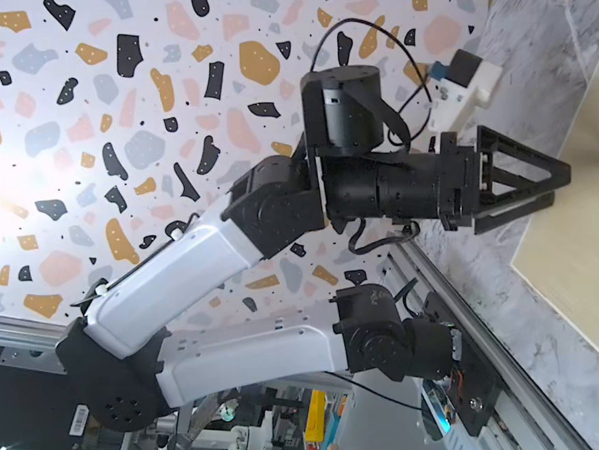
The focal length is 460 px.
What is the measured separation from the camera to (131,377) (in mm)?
469

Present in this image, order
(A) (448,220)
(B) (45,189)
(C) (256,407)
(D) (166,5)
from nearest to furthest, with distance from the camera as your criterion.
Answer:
(A) (448,220), (D) (166,5), (B) (45,189), (C) (256,407)

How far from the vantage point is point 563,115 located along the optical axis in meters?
0.431

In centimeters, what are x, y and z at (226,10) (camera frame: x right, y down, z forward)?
(-10.1, -29.3, 71.8)

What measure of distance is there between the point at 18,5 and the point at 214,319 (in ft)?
1.681

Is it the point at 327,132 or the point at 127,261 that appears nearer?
the point at 327,132

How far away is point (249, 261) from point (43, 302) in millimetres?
543

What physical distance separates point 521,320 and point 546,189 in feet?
0.471

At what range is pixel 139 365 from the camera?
474 mm

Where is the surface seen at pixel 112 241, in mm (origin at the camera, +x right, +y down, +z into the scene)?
(-294, 27, 800)

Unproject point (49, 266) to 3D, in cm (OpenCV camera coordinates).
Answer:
(-39.0, 6.5, 80.3)

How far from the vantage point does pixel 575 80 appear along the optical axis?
16.74 inches

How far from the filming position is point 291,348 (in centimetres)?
48.0

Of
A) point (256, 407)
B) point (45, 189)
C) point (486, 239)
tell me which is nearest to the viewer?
point (486, 239)

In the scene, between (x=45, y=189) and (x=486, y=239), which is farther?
(x=45, y=189)

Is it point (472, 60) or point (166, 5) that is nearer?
point (472, 60)

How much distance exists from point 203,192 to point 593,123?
1.898 ft

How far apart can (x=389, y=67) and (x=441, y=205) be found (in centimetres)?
44.3

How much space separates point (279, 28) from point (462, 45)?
0.294m

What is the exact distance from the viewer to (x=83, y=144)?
760 millimetres

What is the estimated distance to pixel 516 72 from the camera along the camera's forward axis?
1.758ft

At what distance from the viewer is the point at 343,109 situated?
0.377m

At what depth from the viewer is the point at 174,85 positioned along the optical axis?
744 millimetres
